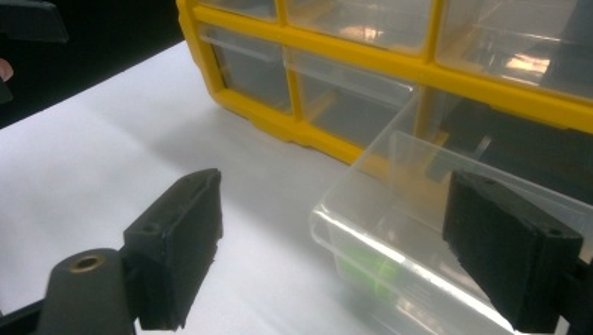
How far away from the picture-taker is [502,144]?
0.653 feet

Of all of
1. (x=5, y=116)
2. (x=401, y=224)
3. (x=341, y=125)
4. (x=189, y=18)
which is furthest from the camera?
(x=5, y=116)

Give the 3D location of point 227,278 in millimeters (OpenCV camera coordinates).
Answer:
(-51, 83, 243)

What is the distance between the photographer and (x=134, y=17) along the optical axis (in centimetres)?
53.1

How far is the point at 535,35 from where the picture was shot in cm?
15.2

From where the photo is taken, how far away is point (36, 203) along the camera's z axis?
0.324 metres

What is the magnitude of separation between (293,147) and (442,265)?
0.575ft

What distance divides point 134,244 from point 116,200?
285 mm

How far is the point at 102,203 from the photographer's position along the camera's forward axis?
0.313 metres

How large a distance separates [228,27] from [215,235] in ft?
0.834

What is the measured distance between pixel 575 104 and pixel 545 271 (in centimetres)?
13.1

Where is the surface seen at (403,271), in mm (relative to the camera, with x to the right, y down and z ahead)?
(43, 41, 129)

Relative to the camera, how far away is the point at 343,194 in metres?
0.170

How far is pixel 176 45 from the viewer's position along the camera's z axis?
0.545m

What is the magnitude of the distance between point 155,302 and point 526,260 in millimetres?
79

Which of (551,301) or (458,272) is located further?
(458,272)

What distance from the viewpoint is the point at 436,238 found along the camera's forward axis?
244 millimetres

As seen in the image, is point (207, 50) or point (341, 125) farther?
point (207, 50)

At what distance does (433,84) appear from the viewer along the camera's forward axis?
0.197 metres

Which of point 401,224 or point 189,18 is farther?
point 189,18

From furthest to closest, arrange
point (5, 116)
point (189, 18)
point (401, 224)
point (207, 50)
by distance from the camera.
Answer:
point (5, 116) > point (207, 50) > point (189, 18) > point (401, 224)

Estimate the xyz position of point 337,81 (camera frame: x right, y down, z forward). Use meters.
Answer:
(0.030, -0.064, 0.242)

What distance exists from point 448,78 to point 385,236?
0.407ft
